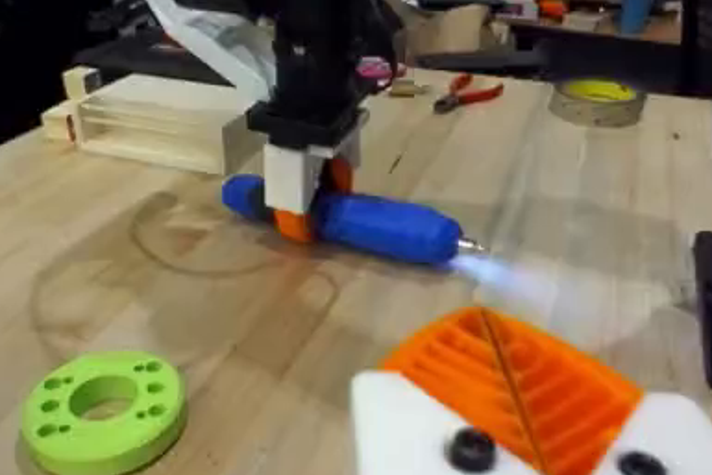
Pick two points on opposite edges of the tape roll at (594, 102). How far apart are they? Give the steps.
Physical size ≈ 10.0 cm
Edges: (552, 97), (642, 108)
Size in the image = √((642 − 552)² + (108 − 97)²) = 91 px
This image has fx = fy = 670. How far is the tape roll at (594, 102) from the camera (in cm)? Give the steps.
Distance from the camera = focal length × physical size ÷ size in the image = 670 × 10.0 ÷ 91 = 73.6 cm
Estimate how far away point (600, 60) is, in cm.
192.6
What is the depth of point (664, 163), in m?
0.686
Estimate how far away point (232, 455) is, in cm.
37.0
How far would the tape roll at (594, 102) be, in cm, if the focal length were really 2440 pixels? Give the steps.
Distance from the camera = focal length × physical size ÷ size in the image = 2440 × 10.0 ÷ 91 = 268.1 cm
